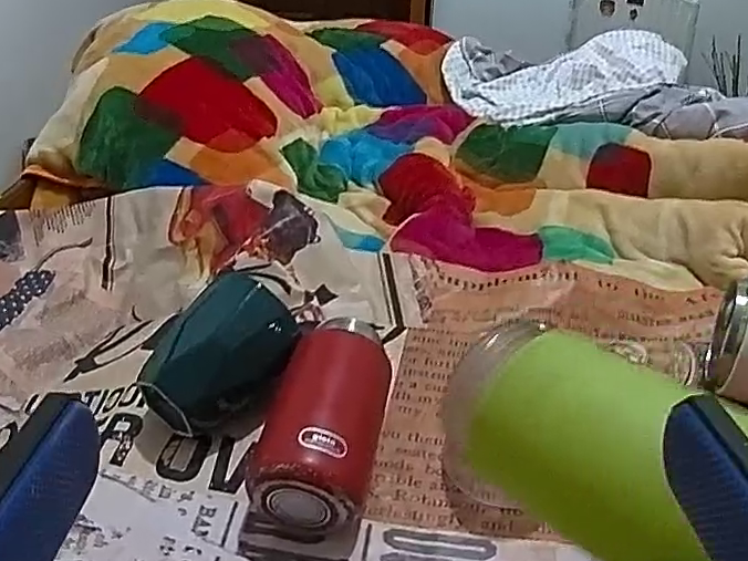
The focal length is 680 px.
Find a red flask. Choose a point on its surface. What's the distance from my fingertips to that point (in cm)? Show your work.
Where the fingertips would meet: at (377, 386), depth ≈ 13.1 cm
Red flask: at (320, 436), depth ≈ 31.4 cm
Ahead = object depth - fingertip depth = 31.4 - 13.1 = 18.3 cm
Right of the fingertips ≈ -2.8 cm
Down from the fingertips ≈ 7.4 cm
Distance = √(ahead² + right² + down²) = √(18.3² + (-2.8)² + 7.4²) = 19.9 cm
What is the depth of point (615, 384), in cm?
18.9
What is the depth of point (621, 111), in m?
0.92
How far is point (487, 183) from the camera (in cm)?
86.8
